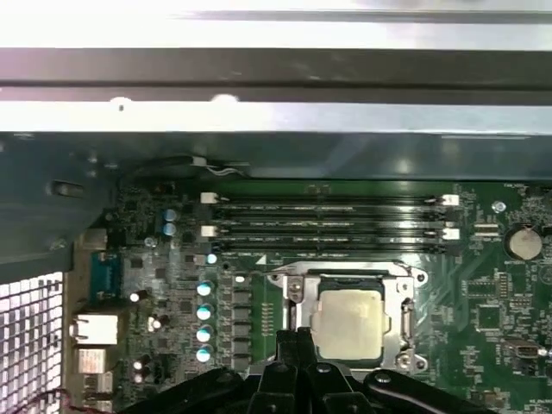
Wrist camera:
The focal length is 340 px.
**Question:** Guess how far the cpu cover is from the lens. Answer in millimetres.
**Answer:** Its depth is about 214 mm.

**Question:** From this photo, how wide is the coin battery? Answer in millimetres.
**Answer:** Close to 23 mm.

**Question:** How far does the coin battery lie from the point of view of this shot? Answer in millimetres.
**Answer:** Approximately 216 mm.

